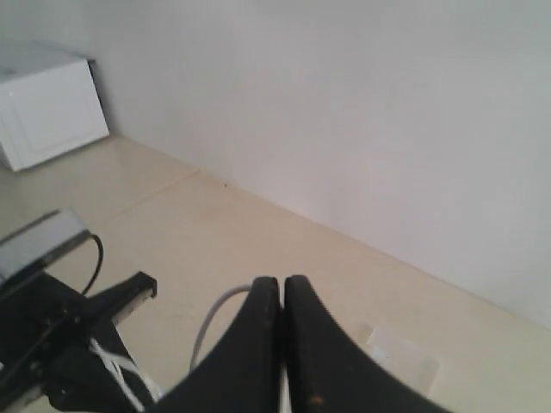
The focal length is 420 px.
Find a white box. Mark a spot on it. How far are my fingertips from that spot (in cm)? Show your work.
Where the fingertips would meet: at (279, 308), depth ≈ 12.0 cm
White box: at (47, 103), depth ≈ 119.7 cm
Forward = object depth − fingertip depth = 119.7 − 12.0 = 107.7 cm
Right of the fingertips ≈ -63.4 cm
Down from the fingertips ≈ -27.5 cm
Total distance = √(forward² + right² + down²) = √(107.7² + (-63.4)² + (-27.5)²) = 128.0 cm
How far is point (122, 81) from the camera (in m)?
1.210
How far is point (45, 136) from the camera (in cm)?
121.9
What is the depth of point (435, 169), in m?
0.678
